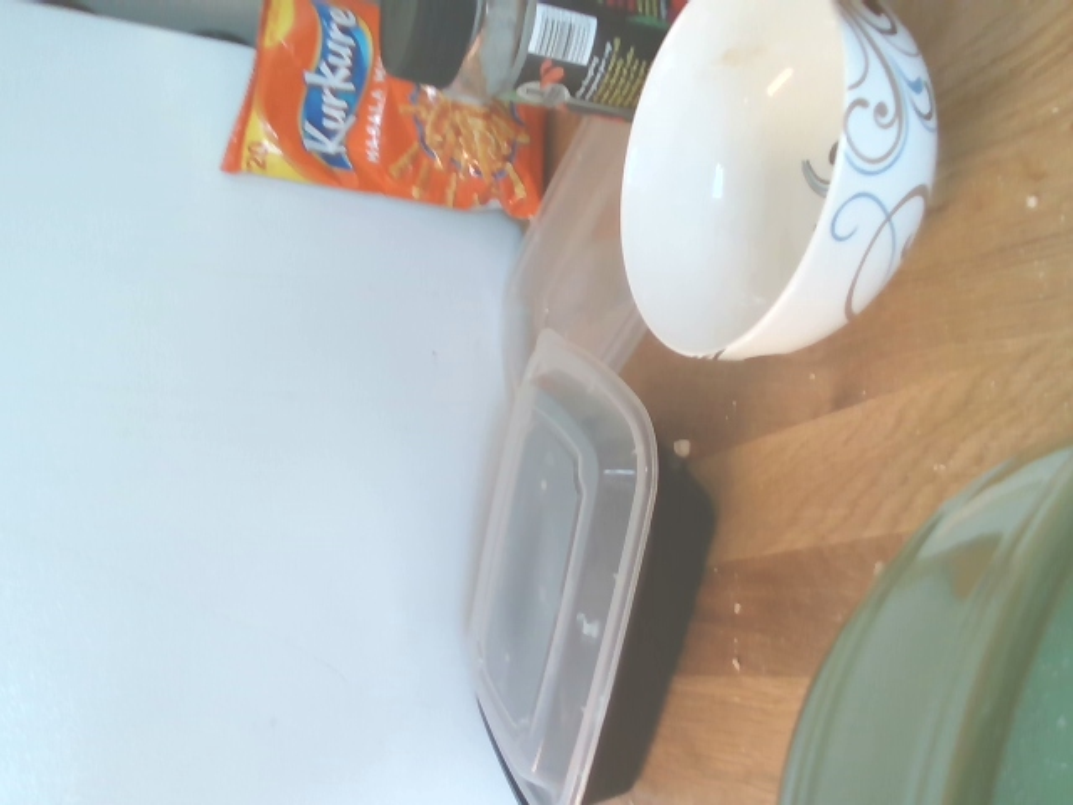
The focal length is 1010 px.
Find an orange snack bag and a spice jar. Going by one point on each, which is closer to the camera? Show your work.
Orange snack bag: at (326, 118), depth: about 65.3 cm
Spice jar: at (575, 54), depth: about 42.5 cm
Compare the depths: 42.5 < 65.3
Closer: spice jar
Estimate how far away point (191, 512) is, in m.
0.58
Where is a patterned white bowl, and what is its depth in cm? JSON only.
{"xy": [780, 175], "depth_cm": 41.8}
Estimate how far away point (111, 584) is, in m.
0.56
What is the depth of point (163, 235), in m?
0.62
